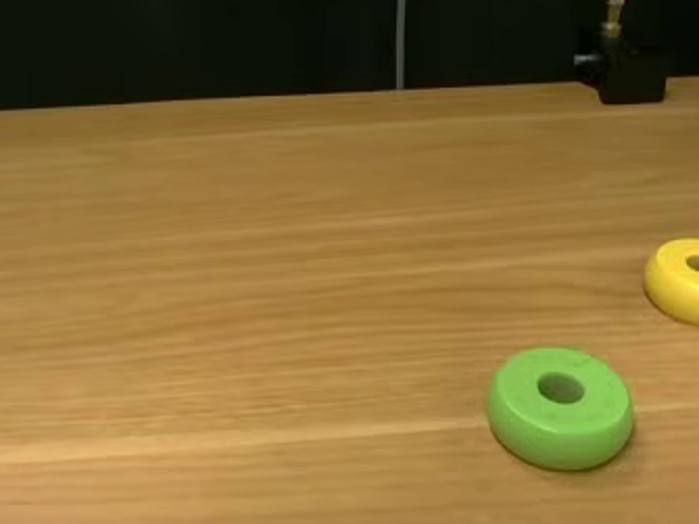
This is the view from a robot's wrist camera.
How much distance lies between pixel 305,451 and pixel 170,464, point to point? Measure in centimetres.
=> 5.0
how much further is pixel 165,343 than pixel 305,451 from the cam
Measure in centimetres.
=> 5.4
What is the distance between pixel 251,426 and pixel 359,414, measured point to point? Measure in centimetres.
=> 4.2
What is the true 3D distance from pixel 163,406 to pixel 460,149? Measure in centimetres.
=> 28.0
